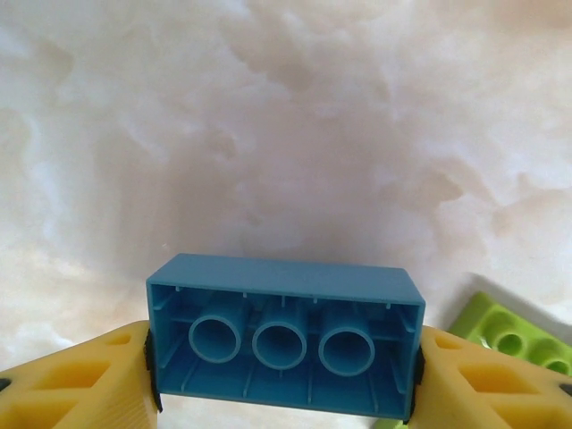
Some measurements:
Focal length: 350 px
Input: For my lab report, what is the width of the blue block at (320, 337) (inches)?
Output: 1.4
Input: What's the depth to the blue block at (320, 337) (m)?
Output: 0.084
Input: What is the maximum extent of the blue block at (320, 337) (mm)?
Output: 63
